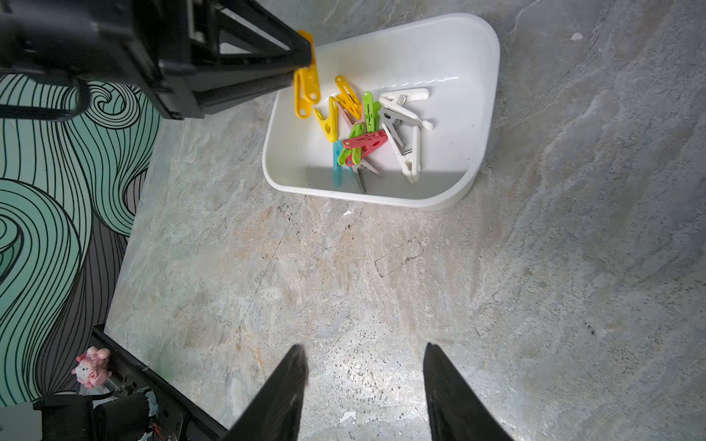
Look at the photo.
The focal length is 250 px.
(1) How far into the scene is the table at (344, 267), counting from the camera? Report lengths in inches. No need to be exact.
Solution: roughly 11 in
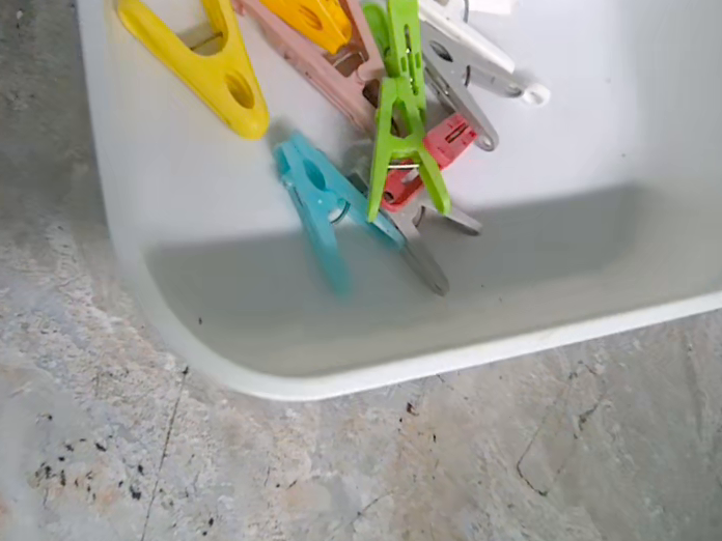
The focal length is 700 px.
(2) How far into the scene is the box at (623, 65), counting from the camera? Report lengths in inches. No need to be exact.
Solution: roughly 13 in
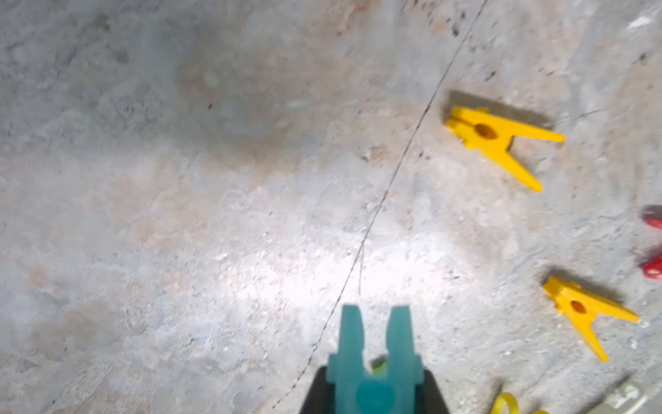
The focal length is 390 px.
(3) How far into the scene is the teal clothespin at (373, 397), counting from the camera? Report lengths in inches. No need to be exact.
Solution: roughly 3 in
